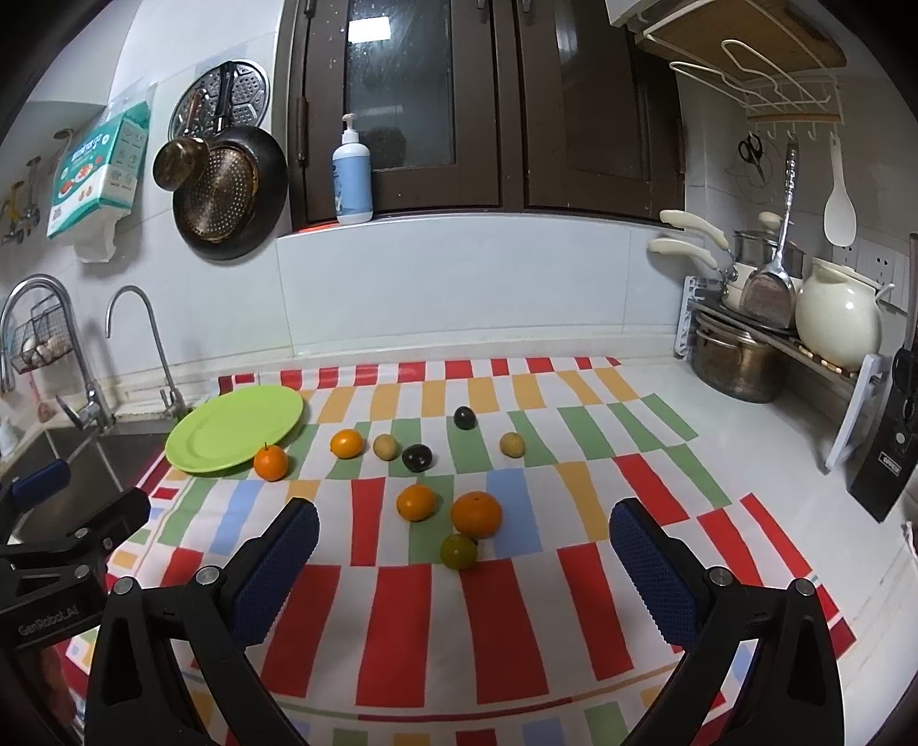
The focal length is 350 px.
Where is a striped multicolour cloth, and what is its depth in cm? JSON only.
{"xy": [540, 646], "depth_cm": 18.5}
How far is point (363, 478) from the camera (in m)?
0.34
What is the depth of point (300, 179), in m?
0.47
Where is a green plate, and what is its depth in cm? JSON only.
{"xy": [230, 426], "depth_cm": 42.7}
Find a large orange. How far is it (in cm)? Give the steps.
Location: (476, 514)
Edge pixels: (450, 514), (501, 514)
Size in pixels = 501 - 450 = 51 px
Real size ≈ 4.1 cm
Depth = focal length · real size / size in pixels = 350 · 4.1 / 51 = 28.1 cm
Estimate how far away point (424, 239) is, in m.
0.50
